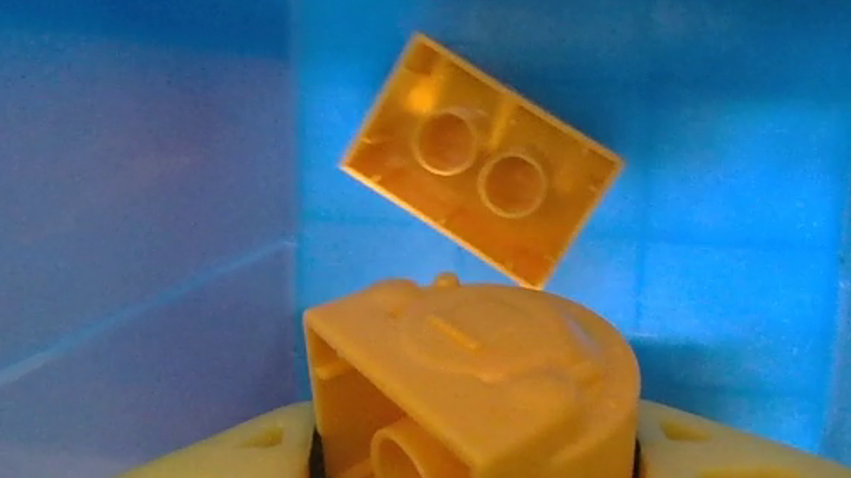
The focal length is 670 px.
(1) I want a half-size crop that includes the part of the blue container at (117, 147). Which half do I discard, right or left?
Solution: Right.
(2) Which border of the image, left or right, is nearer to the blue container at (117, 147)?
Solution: Left.
